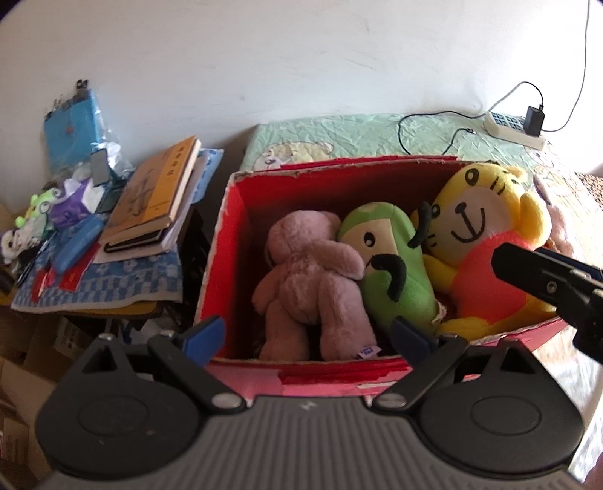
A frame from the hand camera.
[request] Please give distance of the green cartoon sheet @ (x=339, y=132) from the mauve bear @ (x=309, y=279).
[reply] ~44.2 centimeters
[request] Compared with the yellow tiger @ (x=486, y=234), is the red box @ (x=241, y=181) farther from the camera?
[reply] yes
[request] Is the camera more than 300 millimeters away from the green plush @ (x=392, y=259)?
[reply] no
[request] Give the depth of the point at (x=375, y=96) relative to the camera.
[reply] ~57.2 centimeters
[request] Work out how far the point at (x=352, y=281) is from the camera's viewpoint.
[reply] ~20.6 centimeters
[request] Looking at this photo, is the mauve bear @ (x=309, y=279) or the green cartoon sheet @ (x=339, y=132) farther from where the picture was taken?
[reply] the green cartoon sheet
